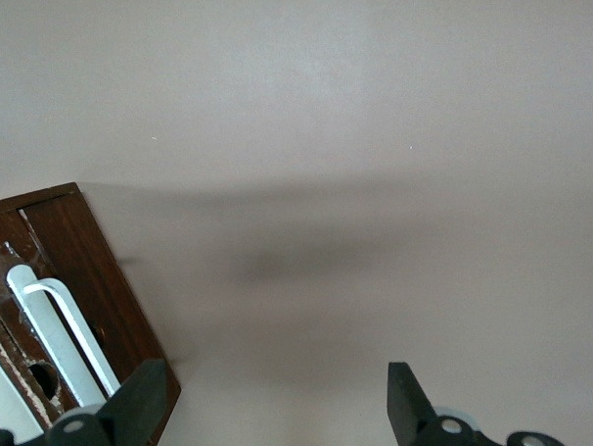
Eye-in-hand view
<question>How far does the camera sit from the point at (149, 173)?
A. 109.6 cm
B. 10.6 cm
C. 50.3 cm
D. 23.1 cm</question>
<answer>C</answer>
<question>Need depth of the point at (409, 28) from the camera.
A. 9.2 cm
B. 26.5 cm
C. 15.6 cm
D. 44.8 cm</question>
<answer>D</answer>
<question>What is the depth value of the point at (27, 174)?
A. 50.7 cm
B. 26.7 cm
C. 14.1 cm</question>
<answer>A</answer>
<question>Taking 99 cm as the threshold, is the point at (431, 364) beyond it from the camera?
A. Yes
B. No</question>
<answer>B</answer>
